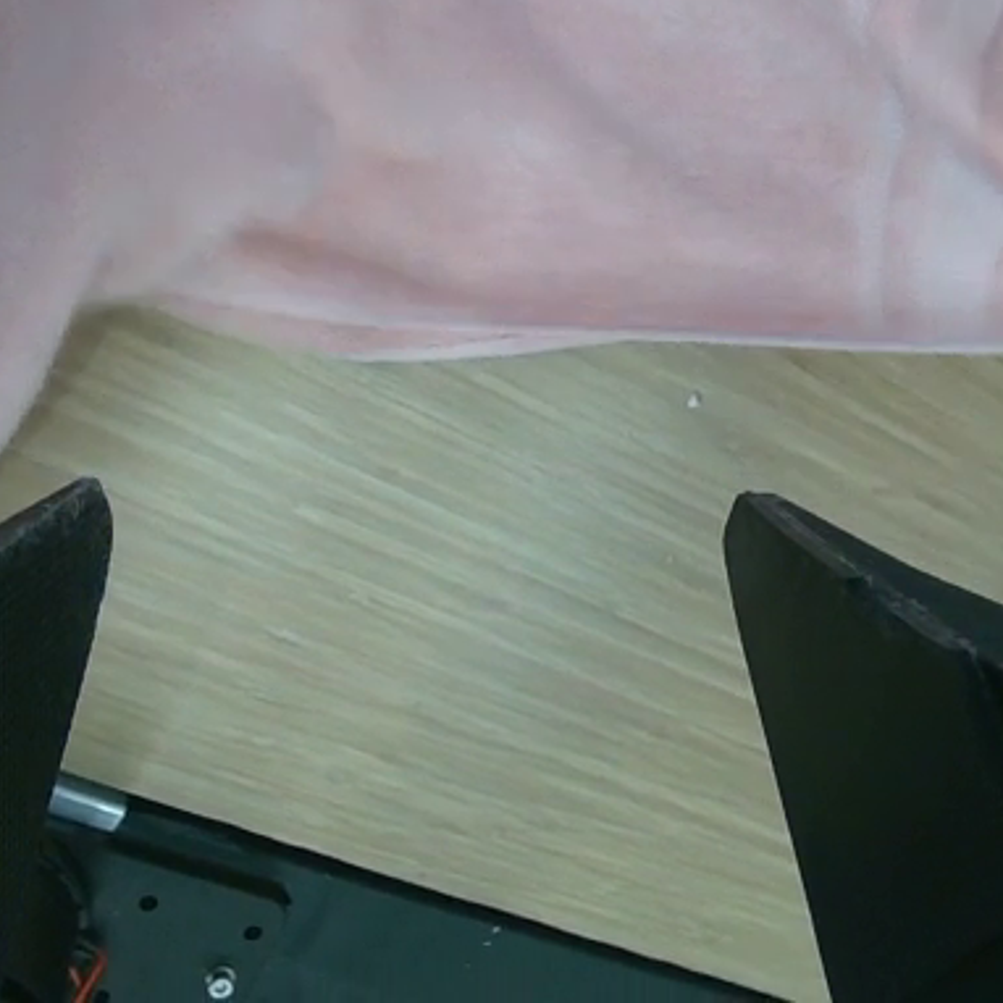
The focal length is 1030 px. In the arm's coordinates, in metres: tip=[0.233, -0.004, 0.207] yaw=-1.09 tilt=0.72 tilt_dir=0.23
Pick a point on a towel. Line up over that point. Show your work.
Towel: pixel (340, 77)
Going straight down, the gripper lands at: (307, 325)
Offset right in the image ≈ 0.012 m
Offset up in the image ≈ 0.079 m
Image right, in the arm's axes = (cos(yaw), sin(yaw)) = (cos(-1.09), sin(-1.09)) = (0.462, -0.887)
Image up, in the arm's axes = (-sin(yaw), cos(yaw)) = (0.887, 0.462)
Move = offset right × image right + offset up × image up = 0.012 × (0.462, -0.887) + 0.079 × (0.887, 0.462) = (0.076, 0.026) m
New position = tip + move = (0.233, -0.004) + (0.076, 0.026) = (0.309, 0.022) m
Distance to move = √(0.076² + 0.026²) = 0.080 m
Lined up before the move (within 0.02 m)? 0.080 ≥ 0.02, so no
